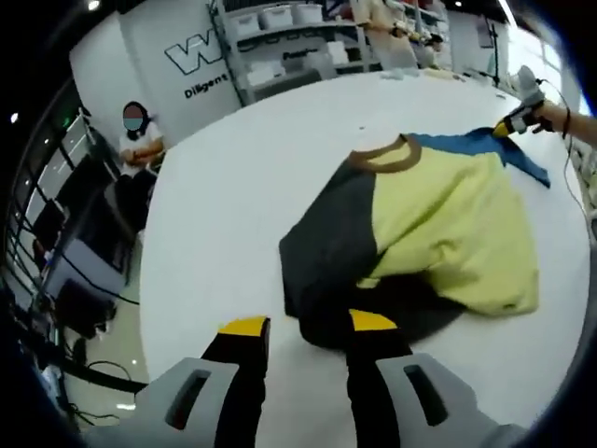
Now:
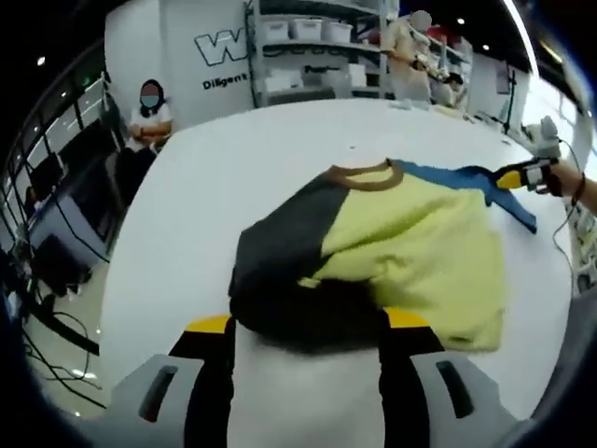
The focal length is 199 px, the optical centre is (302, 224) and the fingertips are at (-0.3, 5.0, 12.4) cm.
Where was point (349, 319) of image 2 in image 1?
[413, 311]
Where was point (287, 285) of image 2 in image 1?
[348, 290]
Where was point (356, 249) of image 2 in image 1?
[406, 238]
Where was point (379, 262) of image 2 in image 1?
[434, 249]
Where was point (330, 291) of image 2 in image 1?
[387, 287]
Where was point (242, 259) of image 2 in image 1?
[292, 274]
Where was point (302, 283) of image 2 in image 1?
[362, 285]
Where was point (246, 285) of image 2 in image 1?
[308, 300]
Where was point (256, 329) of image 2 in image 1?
[327, 345]
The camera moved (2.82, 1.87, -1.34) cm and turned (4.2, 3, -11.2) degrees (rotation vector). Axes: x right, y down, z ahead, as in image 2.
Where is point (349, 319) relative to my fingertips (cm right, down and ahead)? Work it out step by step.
Match in image 1: (413, 311)
Lens distortion: too large to triangulate
Estimated depth ≈ 14.2 cm
Right of the camera ≈ 3.7 cm
Down from the camera ≈ 7.6 cm
Offset = (right, down, depth) - fingertips = (3.7, 7.6, 14.2) - (-0.3, 5.0, 12.4) = (4.0, 2.6, 1.8) cm
Between the fingers? no
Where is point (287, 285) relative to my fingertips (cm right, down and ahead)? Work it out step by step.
Match in image 1: (348, 290)
Lens distortion: small
Corrected for the turn = (348, 290) rotated by (-4.2, -3, 11.2) degrees = (323, 313)
Shift in x = 323 - 287 = 36 px
Pixels from centre = 323 - 302 = 21 px
Depth = (focal length × move right - pixels from centre × move ahead) / shift = (199 × 2.82 - 21 × (-1.34)) / 36 = (561.18 - (-28.14)) / 36 = 589.32 / 36 = 16.4 cm
Right of the camera ≈ -1.3 cm
Down from the camera ≈ 5.2 cm
Offset = (right, down, depth) - fingertips = (-1.3, 5.2, 16.4) - (-0.3, 5.0, 12.4) = (-1.0, 0.2, 4.0) cm
Between the fingers? no
